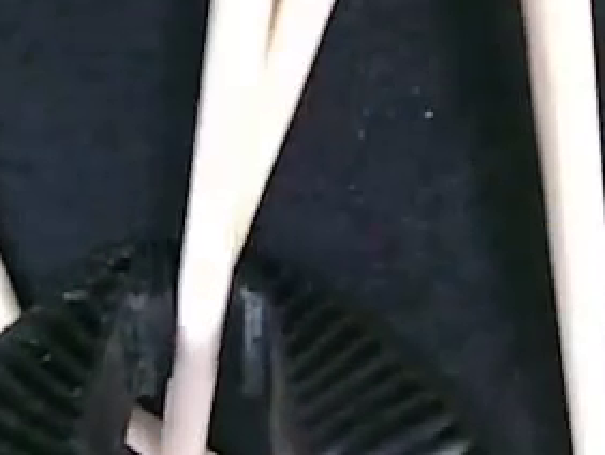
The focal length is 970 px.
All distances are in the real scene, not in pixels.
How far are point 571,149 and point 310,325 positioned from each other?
35mm

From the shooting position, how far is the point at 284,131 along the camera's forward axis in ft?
0.362

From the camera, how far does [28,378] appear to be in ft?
0.337

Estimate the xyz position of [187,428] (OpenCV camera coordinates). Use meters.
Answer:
(-0.015, 0.026, 0.130)

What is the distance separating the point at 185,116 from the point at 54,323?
0.090 feet

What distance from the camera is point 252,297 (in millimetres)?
117

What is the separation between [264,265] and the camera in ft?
0.393

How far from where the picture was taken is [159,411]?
13.7 centimetres

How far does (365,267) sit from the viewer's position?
12.2cm

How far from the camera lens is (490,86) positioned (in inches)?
4.20

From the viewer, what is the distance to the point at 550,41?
0.332ft

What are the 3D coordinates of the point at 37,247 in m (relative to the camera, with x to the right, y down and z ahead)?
(-0.034, 0.003, 0.123)

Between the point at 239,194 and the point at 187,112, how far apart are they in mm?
12

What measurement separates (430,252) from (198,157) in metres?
0.031

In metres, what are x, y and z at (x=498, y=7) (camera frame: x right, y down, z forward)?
(0.020, -0.023, 0.101)

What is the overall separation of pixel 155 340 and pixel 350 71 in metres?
0.041

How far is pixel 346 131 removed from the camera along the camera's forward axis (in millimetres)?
111
